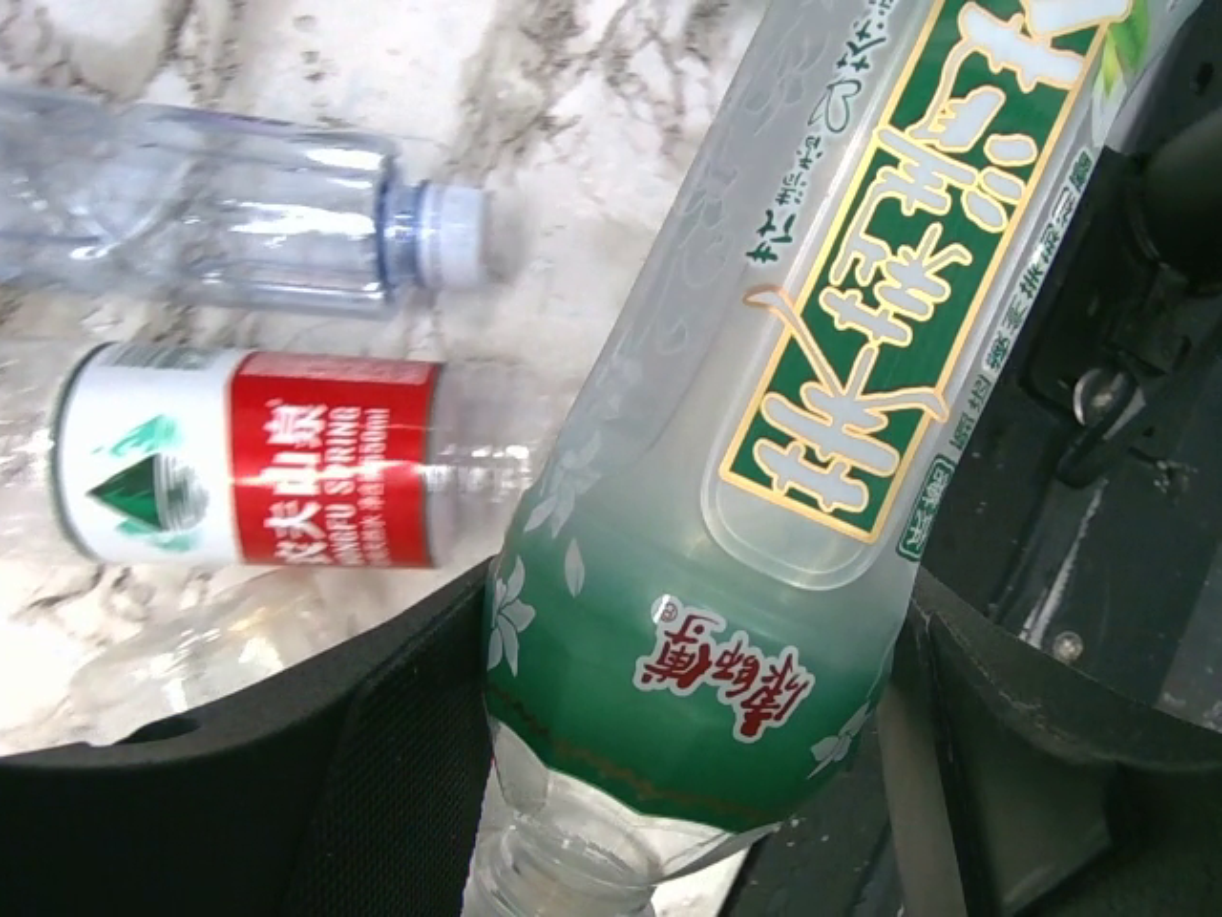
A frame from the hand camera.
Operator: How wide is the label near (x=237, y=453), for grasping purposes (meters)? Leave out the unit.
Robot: 0.058
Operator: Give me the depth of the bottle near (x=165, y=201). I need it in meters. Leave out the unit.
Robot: 0.246
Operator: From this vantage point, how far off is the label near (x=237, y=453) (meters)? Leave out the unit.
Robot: 0.213
